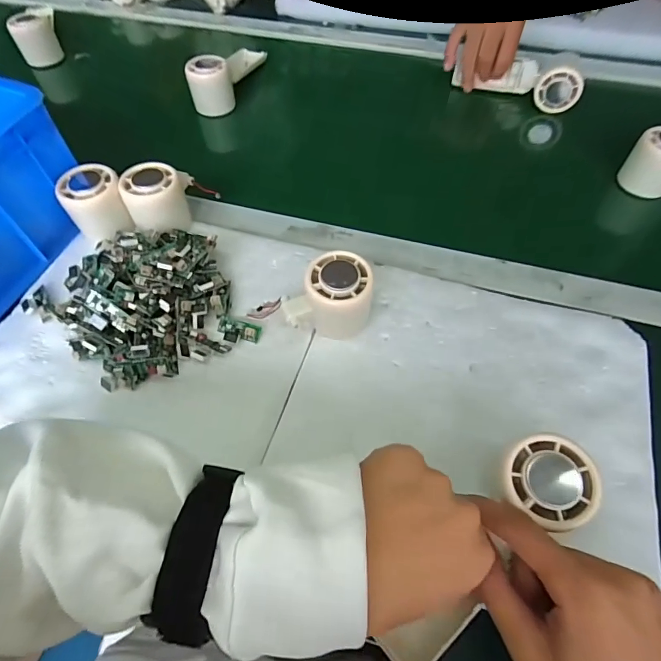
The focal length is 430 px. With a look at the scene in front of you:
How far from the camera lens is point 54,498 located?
0.573ft

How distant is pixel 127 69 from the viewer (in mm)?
828

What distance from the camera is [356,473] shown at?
0.193 m

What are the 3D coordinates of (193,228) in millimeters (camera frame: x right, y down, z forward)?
(-141, -105, 439)

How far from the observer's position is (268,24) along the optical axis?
27.41 inches

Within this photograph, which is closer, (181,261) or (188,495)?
(188,495)

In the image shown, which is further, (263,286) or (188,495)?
(263,286)

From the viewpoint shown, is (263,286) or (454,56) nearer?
(263,286)

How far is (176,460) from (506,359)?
0.271 m

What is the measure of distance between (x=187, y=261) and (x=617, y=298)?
0.396 metres

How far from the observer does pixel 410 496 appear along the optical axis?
20.2 cm

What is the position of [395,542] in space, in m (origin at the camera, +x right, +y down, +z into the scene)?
(0.030, 0.096, 0.194)

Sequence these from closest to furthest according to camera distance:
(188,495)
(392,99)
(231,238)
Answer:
1. (188,495)
2. (231,238)
3. (392,99)

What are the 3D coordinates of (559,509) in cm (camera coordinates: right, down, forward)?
(13.2, 10.3, 24.5)

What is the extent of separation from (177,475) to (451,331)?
255mm

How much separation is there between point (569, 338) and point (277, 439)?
262 mm

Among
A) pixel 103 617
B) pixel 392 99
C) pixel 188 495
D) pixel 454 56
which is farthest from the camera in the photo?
pixel 392 99

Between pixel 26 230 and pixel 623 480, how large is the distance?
1.754ft

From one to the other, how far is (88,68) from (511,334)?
2.855ft

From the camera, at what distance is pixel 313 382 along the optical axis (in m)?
0.353

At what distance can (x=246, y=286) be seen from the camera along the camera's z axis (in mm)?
396

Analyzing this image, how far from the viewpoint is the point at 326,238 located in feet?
1.458

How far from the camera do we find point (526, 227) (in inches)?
39.98
